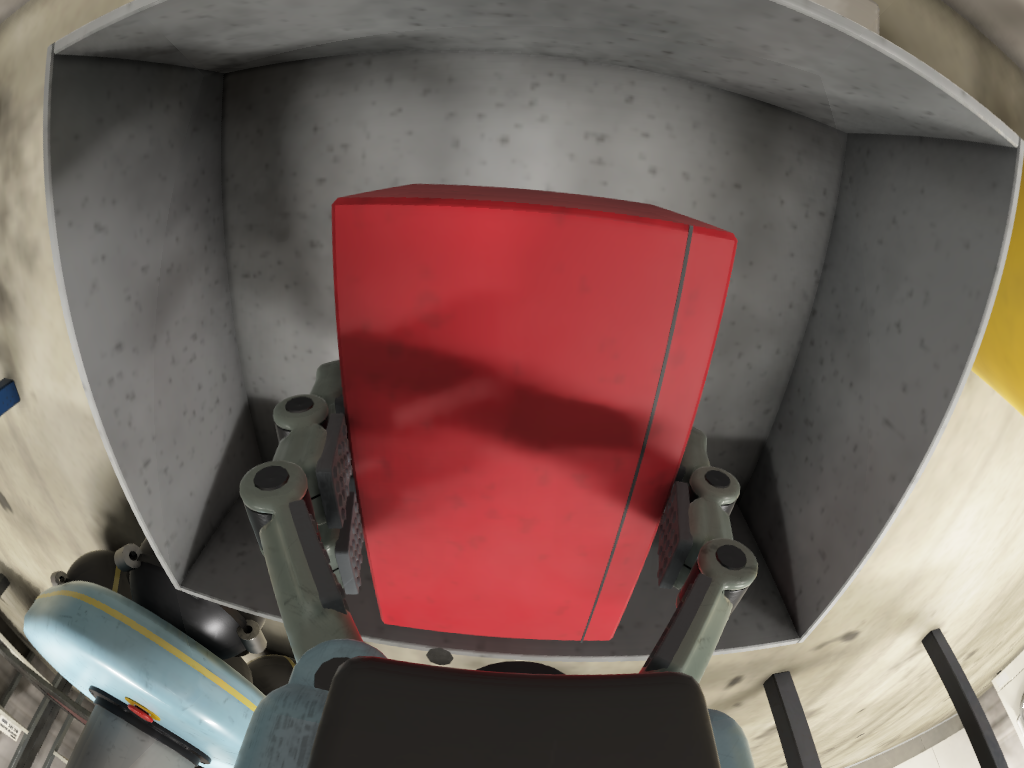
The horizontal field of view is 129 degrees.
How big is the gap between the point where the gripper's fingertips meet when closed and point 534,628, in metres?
0.07

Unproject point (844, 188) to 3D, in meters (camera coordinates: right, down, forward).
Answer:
(0.206, -0.121, 0.212)

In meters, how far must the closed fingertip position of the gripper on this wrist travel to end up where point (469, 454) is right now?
0.03

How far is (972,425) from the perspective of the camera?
1.290 feet

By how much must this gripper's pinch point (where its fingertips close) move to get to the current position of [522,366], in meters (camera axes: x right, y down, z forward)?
(0.002, -0.022, -0.041)

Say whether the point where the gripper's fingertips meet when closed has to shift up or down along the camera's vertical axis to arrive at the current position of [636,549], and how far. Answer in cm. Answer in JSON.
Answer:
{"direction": "down", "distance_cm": 3.3}

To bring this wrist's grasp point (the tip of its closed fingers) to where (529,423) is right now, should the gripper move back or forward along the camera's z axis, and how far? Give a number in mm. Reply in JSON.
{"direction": "back", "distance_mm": 34}

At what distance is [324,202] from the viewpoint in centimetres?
23.7

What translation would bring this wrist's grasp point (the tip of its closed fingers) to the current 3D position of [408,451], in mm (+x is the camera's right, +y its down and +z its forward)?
(-28, 0, -29)

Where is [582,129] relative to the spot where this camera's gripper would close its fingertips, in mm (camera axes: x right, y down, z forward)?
(37, -154, 72)

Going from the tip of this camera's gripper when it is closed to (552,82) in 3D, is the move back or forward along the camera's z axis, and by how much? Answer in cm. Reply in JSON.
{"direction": "forward", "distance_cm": 6.0}

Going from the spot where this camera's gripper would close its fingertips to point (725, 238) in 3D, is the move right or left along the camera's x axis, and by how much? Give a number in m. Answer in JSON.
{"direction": "right", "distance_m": 0.046}

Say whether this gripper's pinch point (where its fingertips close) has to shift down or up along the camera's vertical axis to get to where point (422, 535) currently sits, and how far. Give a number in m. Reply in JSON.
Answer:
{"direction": "down", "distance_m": 0.027}

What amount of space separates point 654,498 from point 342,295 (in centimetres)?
9.7

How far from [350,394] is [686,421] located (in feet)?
0.28

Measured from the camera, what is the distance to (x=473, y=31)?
16.2 cm

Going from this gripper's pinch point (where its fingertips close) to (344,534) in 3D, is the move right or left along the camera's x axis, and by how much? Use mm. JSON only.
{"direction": "left", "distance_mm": 43}

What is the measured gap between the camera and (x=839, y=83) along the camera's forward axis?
125 mm

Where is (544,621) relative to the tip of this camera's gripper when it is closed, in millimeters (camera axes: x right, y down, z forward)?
(11, 67, 4)

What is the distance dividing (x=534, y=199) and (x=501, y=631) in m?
0.14
